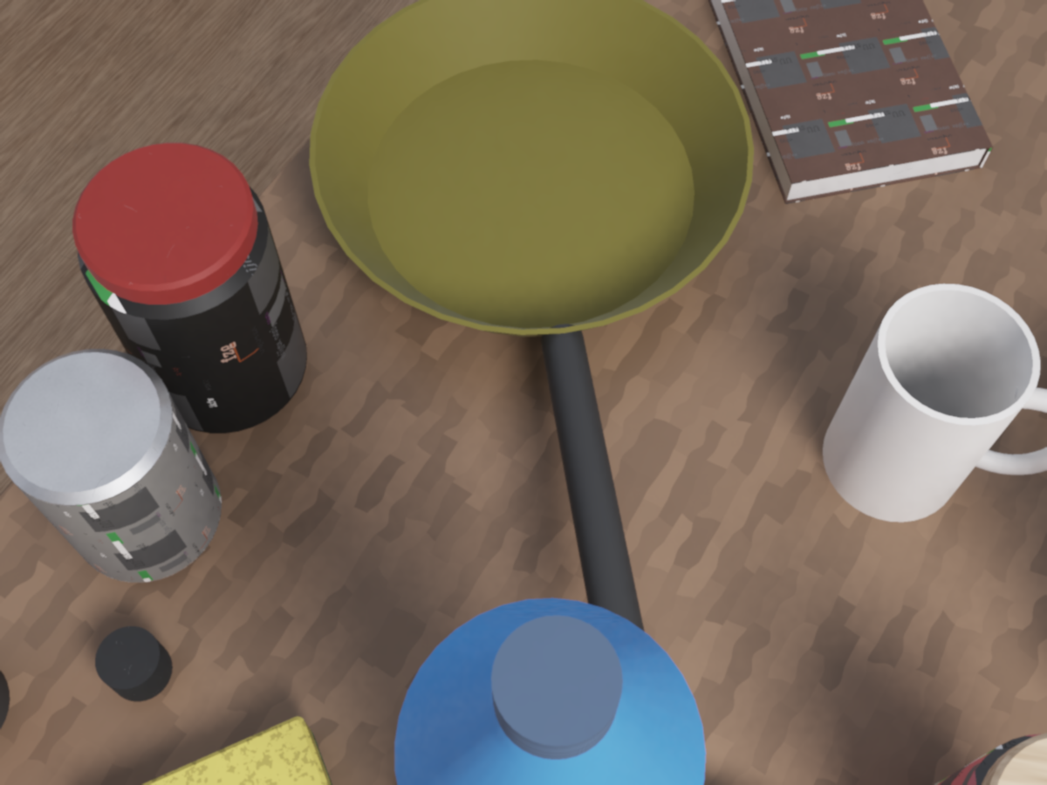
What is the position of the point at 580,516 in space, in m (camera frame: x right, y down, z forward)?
(0.026, 0.056, 0.575)

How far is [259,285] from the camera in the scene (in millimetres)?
570

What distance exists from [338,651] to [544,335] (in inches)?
7.27

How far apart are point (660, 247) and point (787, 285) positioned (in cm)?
7.3

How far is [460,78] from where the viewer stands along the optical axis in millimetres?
761

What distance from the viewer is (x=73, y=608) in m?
0.62

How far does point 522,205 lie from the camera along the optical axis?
2.363 ft

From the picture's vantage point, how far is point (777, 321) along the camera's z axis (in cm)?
69.1

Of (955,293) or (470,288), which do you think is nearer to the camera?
(955,293)

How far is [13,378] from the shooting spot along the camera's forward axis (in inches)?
60.60

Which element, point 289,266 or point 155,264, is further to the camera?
point 289,266

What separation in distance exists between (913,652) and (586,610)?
0.30 meters

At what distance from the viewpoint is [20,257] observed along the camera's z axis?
5.305 ft

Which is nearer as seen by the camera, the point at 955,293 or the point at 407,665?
the point at 955,293

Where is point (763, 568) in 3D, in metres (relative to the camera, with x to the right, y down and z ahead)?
(0.118, 0.087, 0.628)

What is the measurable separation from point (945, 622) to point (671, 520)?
14.0 centimetres

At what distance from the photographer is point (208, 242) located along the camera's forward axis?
54.3 centimetres
